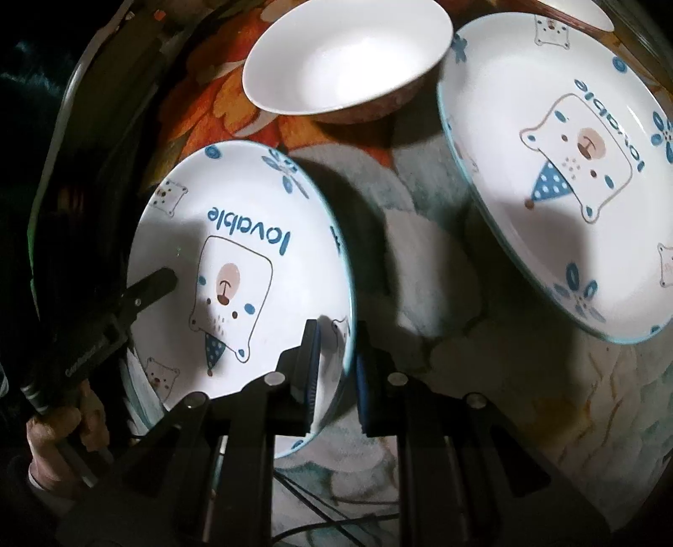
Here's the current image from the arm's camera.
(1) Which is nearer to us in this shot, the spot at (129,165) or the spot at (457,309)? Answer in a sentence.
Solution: The spot at (457,309) is in front.
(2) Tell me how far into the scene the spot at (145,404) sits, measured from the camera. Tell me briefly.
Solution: About 8.7 in from the camera.
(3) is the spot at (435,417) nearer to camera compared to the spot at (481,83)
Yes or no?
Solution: yes
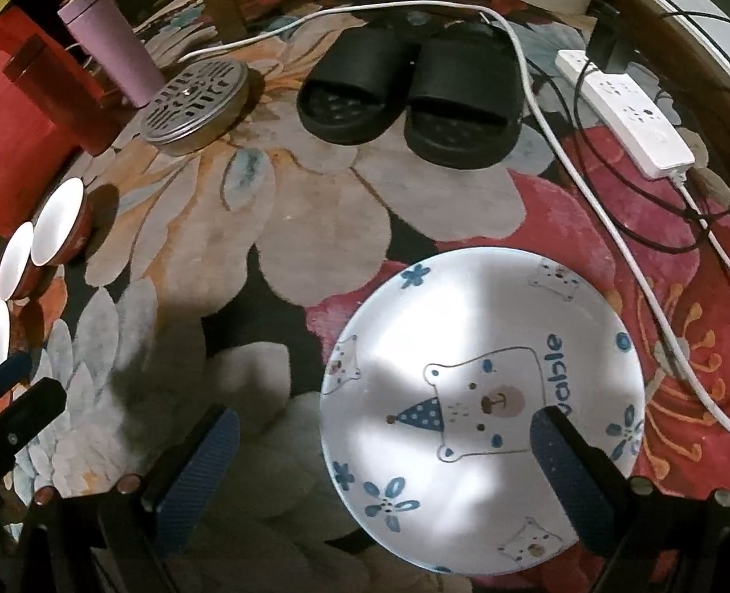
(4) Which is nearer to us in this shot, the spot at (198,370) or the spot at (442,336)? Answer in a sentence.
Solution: The spot at (442,336) is in front.
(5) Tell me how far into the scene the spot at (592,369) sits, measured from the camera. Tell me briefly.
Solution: About 7.0 in from the camera.
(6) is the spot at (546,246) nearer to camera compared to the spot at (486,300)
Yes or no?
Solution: no
